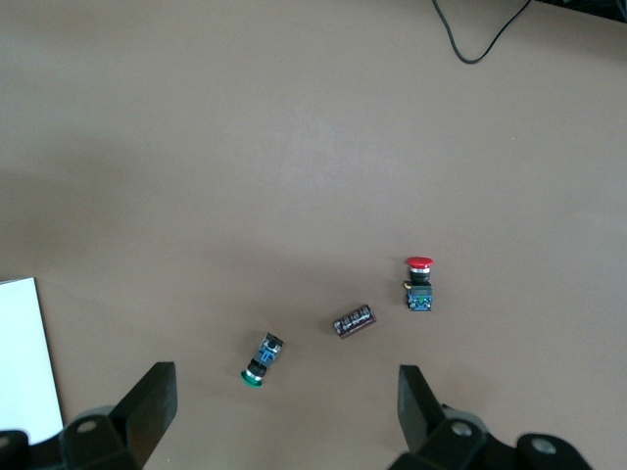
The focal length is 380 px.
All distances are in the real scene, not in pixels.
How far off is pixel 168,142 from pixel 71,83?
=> 17.5 cm
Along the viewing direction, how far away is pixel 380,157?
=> 57.8 cm
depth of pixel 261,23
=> 56.3 cm
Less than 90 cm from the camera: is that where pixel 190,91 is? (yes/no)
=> Yes
